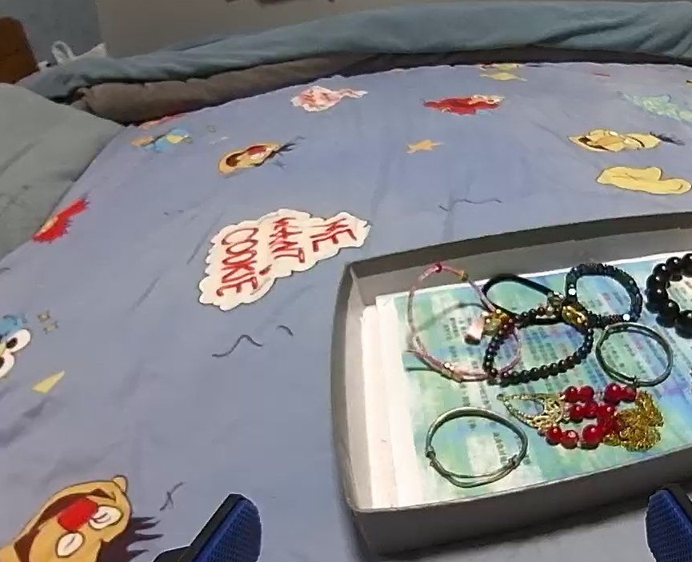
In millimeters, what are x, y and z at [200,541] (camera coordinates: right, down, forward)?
(-32, 50, 87)

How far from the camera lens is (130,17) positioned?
6.497 feet

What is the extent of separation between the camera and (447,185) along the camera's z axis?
485 mm

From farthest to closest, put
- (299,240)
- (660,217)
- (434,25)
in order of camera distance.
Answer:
(434,25), (299,240), (660,217)

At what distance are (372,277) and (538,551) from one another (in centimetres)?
20.8

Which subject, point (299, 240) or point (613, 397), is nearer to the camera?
point (613, 397)

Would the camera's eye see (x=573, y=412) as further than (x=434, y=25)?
No

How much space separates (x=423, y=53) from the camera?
107.1cm

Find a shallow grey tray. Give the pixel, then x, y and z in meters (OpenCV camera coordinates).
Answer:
(368, 528), at (0.006, 0.093, 0.171)

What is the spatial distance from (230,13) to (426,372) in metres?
2.264

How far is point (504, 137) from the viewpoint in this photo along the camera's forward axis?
1.942 feet

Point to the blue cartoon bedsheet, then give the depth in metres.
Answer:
[134,392], 0.312 metres

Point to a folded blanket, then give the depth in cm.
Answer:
(422, 36), 106.7 cm

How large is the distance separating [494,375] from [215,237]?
32.6cm

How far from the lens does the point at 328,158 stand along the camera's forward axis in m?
0.617

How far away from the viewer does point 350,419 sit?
0.234 meters

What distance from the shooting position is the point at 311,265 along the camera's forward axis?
1.302ft

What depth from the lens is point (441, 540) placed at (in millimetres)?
175

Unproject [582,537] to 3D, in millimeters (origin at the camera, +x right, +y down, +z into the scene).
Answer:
(93, 103, 161)

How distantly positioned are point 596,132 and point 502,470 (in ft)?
1.755
